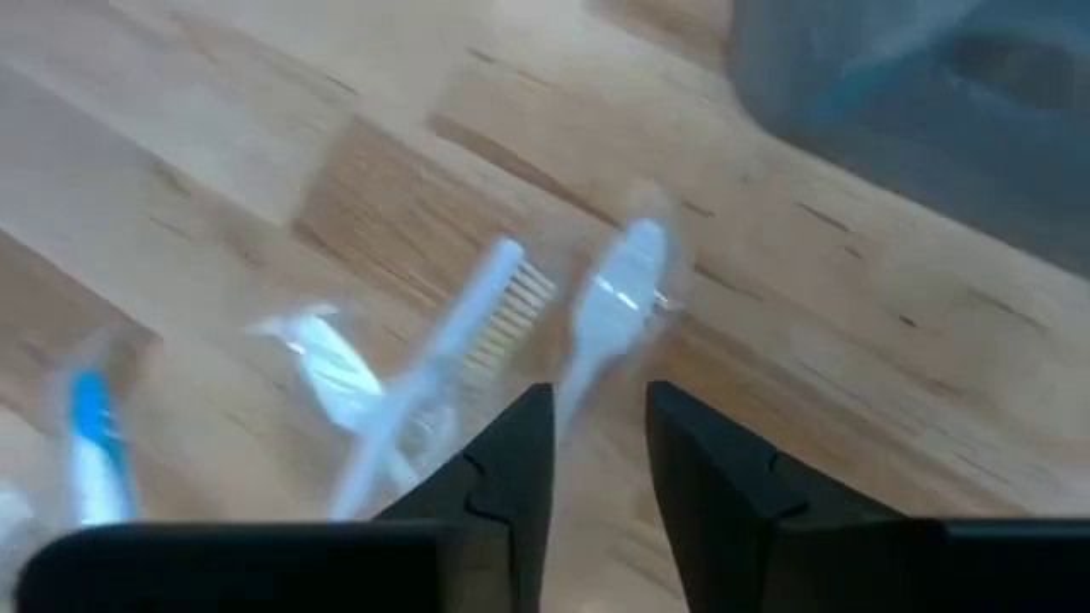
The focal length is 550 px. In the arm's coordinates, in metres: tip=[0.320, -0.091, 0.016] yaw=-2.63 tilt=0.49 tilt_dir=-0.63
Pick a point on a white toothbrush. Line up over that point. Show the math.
White toothbrush: pixel (605, 315)
Going straight down, the gripper lands at: (622, 390)
Error right in the picture ≈ -0.004 m
Error up in the picture ≈ 0.018 m
Picture right, in the arm's axes = (cos(yaw), sin(yaw)) = (cos(-2.63), sin(-2.63)) = (-0.872, -0.490)
Picture up, in the arm's axes = (-sin(yaw), cos(yaw)) = (0.490, -0.872)
Move = error right × picture right + error up × picture up = -0.004 × (-0.872, -0.490) + 0.018 × (0.490, -0.872) = (0.012, -0.014) m
Target = tip + move = (0.320, -0.091) + (0.012, -0.014) = (0.332, -0.105) m
Length of the move = √(0.012² + (-0.014)²) = 0.018 m
Lined up before moving (within 0.02 m)? 0.018 < 0.02, so yes
